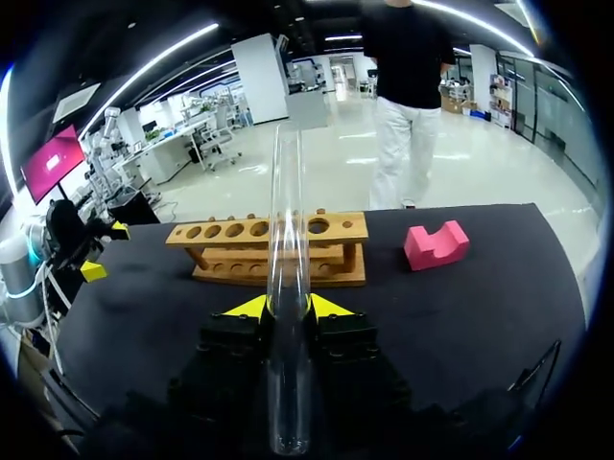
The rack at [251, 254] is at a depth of 27.9 centimeters.
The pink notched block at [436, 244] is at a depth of 21.0 centimeters.
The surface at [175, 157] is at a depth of 321.2 centimeters.
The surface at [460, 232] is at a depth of 19.4 centimeters.
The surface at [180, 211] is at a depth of 211.4 centimeters.
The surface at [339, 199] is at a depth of 167.7 centimeters.
